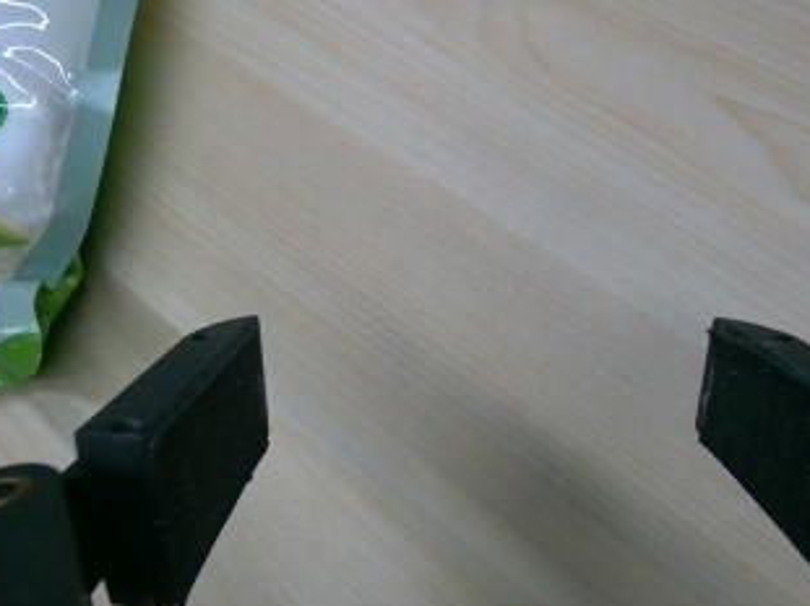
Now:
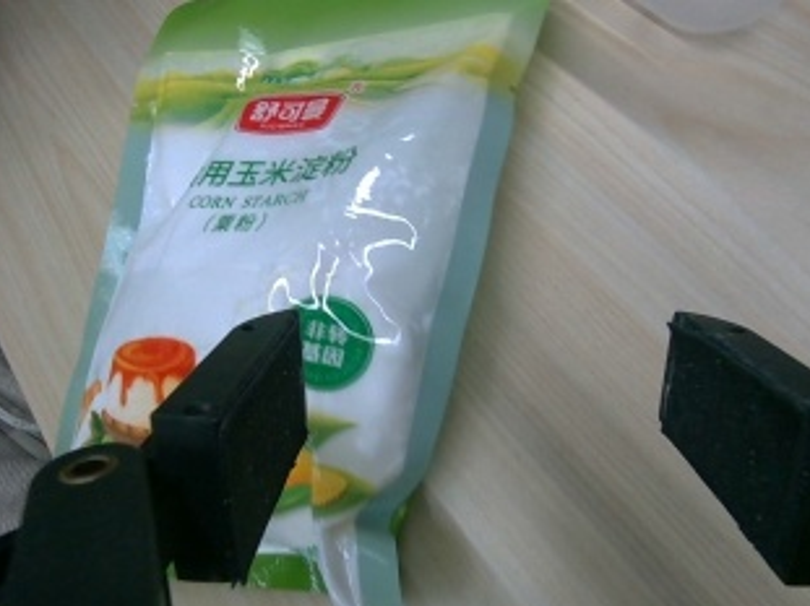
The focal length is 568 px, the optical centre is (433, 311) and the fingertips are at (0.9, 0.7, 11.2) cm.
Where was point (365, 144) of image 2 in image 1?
out of view
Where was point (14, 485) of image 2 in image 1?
out of view
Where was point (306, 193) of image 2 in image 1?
out of view
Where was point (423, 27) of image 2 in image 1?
out of view
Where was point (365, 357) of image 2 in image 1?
out of view
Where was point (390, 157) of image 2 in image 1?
out of view
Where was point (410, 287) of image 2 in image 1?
[44, 62]
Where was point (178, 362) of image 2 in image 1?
out of view
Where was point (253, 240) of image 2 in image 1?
out of view
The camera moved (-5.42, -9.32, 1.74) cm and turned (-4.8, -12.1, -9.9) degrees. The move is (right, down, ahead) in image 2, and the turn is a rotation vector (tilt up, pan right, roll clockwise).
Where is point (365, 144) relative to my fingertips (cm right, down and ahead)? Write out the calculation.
Same point in image 1: out of view, so can't triangulate
Depth by eye: about 16.6 cm
Right of the camera = (x - centre x) * depth / focal length = (365 - 433) * 16.6 / 568 = -2.0 cm
Down from the camera = (y - centre y) * depth / focal length = (144 - 311) * 16.6 / 568 = -4.9 cm
Offset = (right, down, depth) - fingertips = (-2.0, -4.9, 16.6) - (0.9, 0.7, 11.2) = (-2.9, -5.6, 5.4) cm
Would the fingertips close on that exact spot? no
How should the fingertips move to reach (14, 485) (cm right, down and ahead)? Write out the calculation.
Same point in image 1: out of view, so can't triangulate
Depth by eye: about 23.6 cm
Right of the camera: about -17.6 cm
Down from the camera: about 7.3 cm
Offset = (right, down, depth) - fingertips = (-17.6, 7.3, 23.6) - (0.9, 0.7, 11.2) = (-18.5, 6.6, 12.4) cm
Would the fingertips close on that exact spot? no
